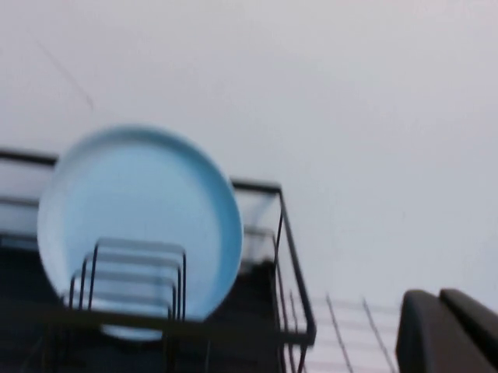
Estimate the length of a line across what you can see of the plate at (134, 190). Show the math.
True size ≈ 19.6 cm
Edge pixels: (39, 209), (242, 230)
Size in the image = √((242 − 39)² + (230 − 209)²) = 204 px
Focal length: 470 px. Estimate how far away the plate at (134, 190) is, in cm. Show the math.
Depth = focal length × true size ÷ size in the image = 470 × 19.6 ÷ 204 = 45.2 cm
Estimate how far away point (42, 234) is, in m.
0.456
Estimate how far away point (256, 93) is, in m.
0.517
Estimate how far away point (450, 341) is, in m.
0.087
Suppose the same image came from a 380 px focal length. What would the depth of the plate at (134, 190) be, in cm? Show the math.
Depth = focal length × true size ÷ size in the image = 380 × 19.6 ÷ 204 = 36.5 cm
